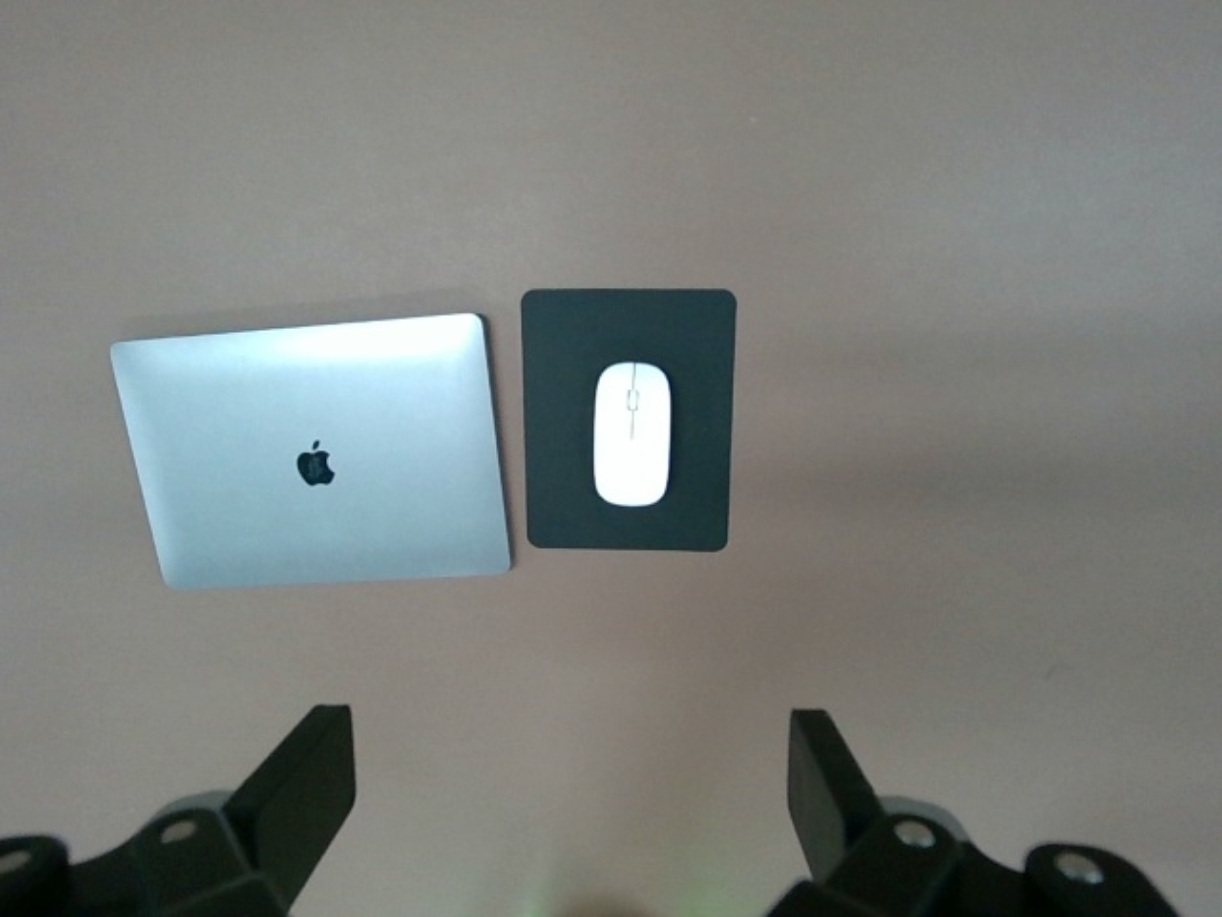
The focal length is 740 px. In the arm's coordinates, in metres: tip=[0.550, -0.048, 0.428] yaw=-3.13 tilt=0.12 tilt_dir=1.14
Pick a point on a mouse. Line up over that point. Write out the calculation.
Mouse: at (632, 434)
Going straight down, the gripper lands at: (631, 442)
Error right in the picture ≈ 0.001 m
Error up in the picture ≈ 0.006 m
Picture right, in the arm's axes = (cos(yaw), sin(yaw)) = (cos(-3.13), sin(-3.13)) = (-1.000, -0.012)
Picture up, in the arm's axes = (-sin(yaw), cos(yaw)) = (0.012, -1.000)
Move = error right × picture right + error up × picture up = 0.001 × (-1.000, -0.012) + 0.006 × (0.012, -1.000) = (-0.001, -0.006) m
Goal = tip + move = (0.550, -0.048) + (-0.001, -0.006) = (0.549, -0.054) m
Distance to move = √((-0.001)² + (-0.006)²) = 0.006 m
Already lined up (within 0.02 m)? 0.006 < 0.02, so yes
